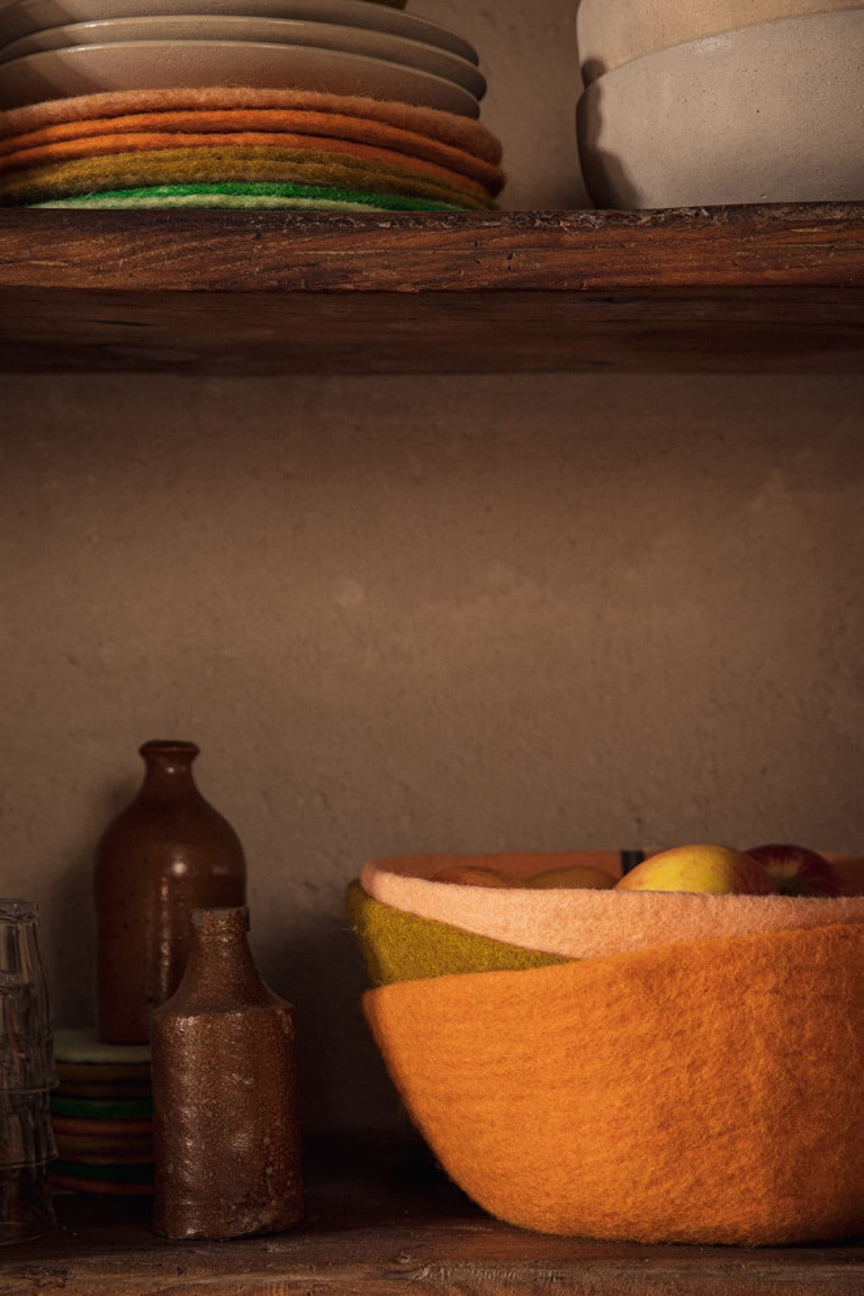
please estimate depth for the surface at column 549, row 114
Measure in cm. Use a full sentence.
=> The surface at column 549, row 114 lies at roughly 131.8 cm from the camera.
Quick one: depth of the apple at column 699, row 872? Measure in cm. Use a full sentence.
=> Along the camera's viewing axis, the apple at column 699, row 872 is 104.8 cm out.
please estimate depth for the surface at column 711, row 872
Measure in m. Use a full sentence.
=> From the lens, the surface at column 711, row 872 is about 1.047 m away.
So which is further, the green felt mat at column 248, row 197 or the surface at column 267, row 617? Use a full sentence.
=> Of the green felt mat at column 248, row 197 and the surface at column 267, row 617, the more distant from the viewpoint is the surface at column 267, row 617.
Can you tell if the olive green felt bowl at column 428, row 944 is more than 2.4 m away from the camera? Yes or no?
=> no
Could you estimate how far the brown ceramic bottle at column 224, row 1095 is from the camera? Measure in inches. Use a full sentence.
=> The depth of the brown ceramic bottle at column 224, row 1095 is 41.1 in.
